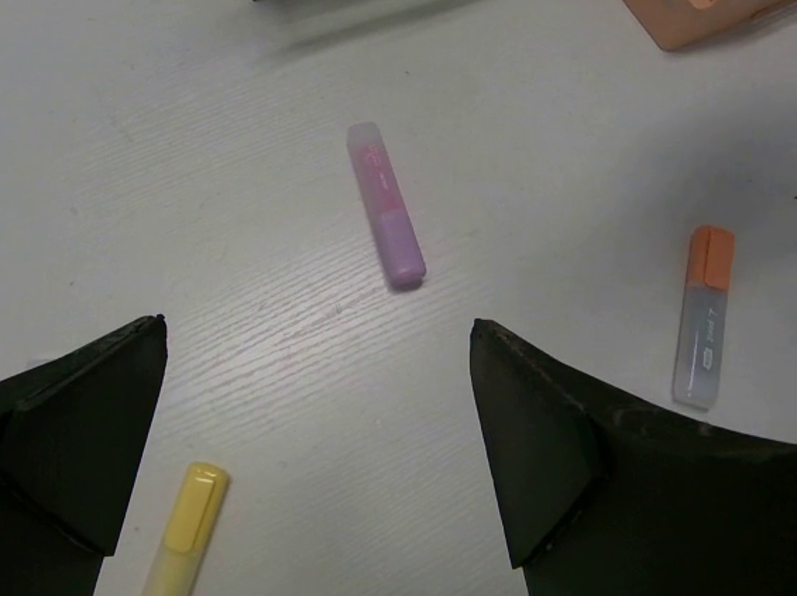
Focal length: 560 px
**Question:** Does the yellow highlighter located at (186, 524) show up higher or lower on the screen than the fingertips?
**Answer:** lower

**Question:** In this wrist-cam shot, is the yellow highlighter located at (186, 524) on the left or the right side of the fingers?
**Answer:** left

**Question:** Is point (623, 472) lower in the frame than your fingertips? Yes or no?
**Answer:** yes

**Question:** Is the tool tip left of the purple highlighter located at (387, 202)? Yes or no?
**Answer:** yes

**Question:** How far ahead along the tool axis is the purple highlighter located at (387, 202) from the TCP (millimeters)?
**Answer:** 179

